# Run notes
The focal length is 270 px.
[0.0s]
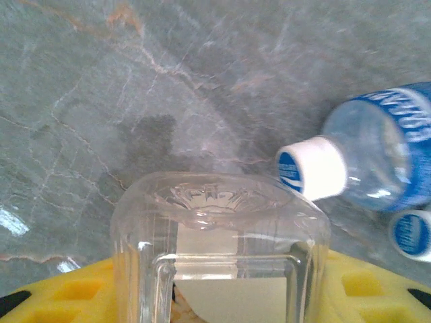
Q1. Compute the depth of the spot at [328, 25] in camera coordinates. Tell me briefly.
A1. 167 millimetres or so.

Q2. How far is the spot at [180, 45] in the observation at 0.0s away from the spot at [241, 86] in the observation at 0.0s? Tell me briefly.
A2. Looks like 41 millimetres.

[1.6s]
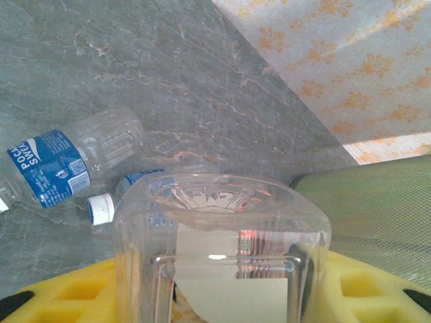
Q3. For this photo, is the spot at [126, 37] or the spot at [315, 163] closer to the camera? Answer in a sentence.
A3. The spot at [126, 37] is closest.

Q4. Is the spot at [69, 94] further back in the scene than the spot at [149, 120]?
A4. No

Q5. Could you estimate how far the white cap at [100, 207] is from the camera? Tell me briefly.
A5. About 266 millimetres from the camera.

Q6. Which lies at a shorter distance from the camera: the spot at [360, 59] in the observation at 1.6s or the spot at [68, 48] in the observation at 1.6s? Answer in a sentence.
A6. The nearer one is the spot at [68, 48] in the observation at 1.6s.

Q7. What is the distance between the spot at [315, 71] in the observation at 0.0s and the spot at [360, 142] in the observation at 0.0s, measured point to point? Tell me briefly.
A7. Looks like 62 millimetres.

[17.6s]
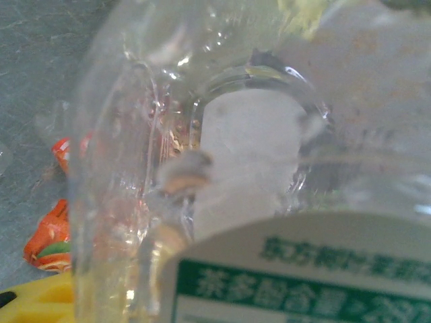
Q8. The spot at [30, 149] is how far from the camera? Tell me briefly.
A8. Looks like 302 millimetres.

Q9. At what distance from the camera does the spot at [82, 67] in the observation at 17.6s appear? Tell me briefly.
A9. About 376 millimetres.

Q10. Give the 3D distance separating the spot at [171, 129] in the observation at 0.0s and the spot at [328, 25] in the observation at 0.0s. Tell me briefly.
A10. Around 120 millimetres, point to point.

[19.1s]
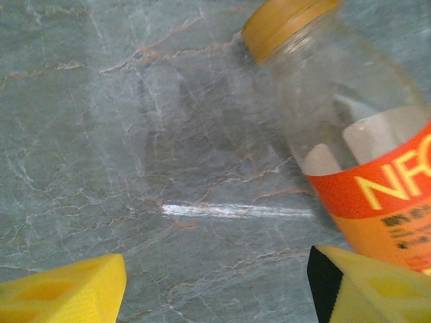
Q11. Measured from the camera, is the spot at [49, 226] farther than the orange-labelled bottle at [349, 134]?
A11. Yes

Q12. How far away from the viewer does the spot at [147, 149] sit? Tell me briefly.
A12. 153 millimetres, roughly.

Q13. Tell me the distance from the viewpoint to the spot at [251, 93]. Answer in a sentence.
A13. That's 147 millimetres.

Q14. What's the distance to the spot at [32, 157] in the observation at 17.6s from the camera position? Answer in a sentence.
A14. It's roughly 300 millimetres from the lens.

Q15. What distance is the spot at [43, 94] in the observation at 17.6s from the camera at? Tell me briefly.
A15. Roughly 337 millimetres.

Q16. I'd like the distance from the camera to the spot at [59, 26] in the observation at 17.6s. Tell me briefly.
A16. Roughly 391 millimetres.

